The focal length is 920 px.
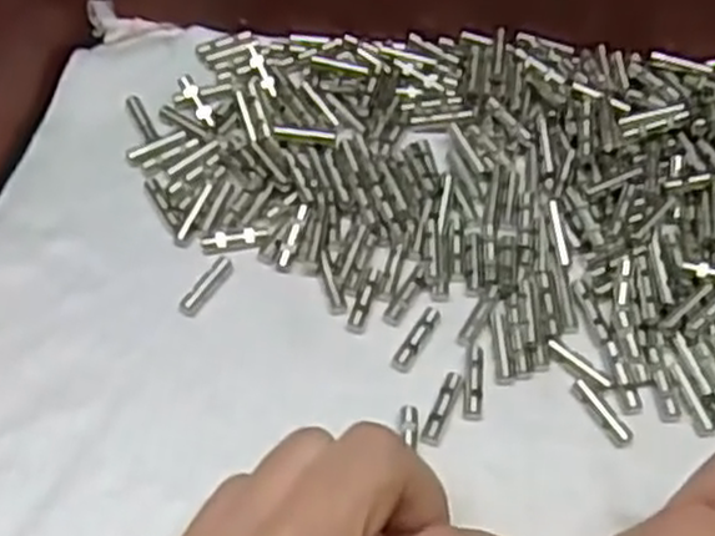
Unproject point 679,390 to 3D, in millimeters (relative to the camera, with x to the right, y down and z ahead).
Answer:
(86, 33, 248)

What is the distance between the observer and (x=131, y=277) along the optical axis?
0.27 m

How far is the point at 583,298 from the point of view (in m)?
0.26

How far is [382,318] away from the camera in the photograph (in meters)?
0.26

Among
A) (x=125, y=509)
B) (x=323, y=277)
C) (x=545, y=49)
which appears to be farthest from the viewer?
(x=545, y=49)

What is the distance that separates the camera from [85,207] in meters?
0.28

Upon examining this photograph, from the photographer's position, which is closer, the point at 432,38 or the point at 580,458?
the point at 580,458

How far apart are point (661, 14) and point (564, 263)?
0.341ft

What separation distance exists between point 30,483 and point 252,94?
5.48 inches

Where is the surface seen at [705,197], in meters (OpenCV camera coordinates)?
(0.103, -0.021, 0.275)

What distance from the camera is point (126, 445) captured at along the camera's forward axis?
23.8cm

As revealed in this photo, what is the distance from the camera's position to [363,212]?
271 millimetres

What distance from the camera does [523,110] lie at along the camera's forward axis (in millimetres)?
293

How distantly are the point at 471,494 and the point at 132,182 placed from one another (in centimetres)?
13.9

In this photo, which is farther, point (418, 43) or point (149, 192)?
point (418, 43)

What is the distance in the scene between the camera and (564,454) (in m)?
0.24

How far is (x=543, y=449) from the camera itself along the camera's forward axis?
9.49 inches

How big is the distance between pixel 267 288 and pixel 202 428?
4.6 cm

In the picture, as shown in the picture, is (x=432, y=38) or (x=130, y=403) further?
(x=432, y=38)

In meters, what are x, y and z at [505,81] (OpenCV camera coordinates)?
(0.048, -0.060, 0.298)

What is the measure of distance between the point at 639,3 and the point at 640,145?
0.196ft

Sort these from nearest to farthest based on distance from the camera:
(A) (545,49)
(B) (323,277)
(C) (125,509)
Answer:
(C) (125,509) < (B) (323,277) < (A) (545,49)

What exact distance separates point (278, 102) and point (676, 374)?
0.15 metres
